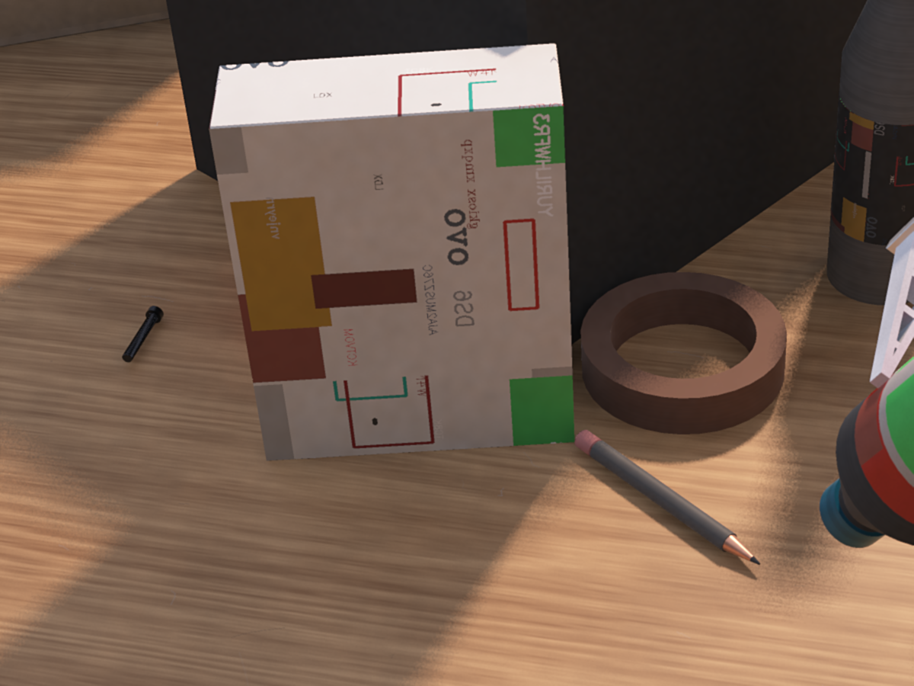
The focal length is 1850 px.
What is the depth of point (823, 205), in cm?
108.9
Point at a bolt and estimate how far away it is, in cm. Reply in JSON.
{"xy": [143, 331], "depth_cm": 102.4}
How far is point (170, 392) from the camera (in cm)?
99.1
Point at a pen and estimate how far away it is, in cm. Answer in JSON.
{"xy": [663, 495], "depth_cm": 89.0}
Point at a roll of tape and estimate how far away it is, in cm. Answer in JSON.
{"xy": [678, 395], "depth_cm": 92.4}
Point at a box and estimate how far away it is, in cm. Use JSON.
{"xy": [400, 248], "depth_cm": 86.1}
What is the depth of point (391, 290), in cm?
87.6
